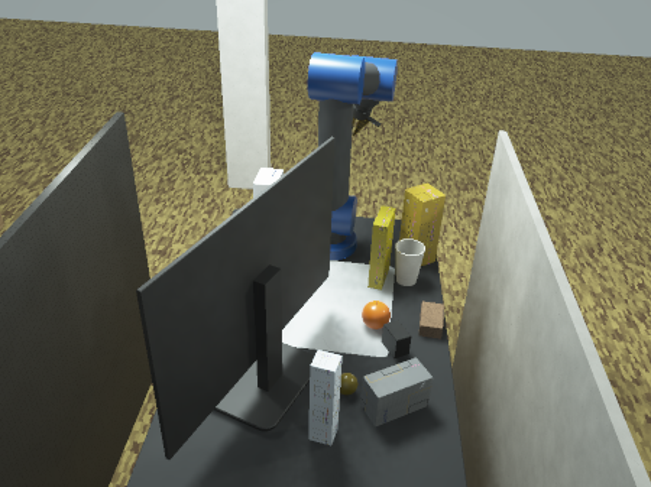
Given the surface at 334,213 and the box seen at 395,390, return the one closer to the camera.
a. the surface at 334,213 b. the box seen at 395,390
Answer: b. the box seen at 395,390
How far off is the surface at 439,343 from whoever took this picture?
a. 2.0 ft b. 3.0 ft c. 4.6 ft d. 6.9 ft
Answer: c. 4.6 ft
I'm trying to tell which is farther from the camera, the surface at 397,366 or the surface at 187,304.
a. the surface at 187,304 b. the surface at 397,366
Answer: b. the surface at 397,366
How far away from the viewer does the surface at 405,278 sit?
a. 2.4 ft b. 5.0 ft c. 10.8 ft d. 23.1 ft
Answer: b. 5.0 ft
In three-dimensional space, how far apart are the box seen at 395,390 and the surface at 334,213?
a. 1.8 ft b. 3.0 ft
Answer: a. 1.8 ft
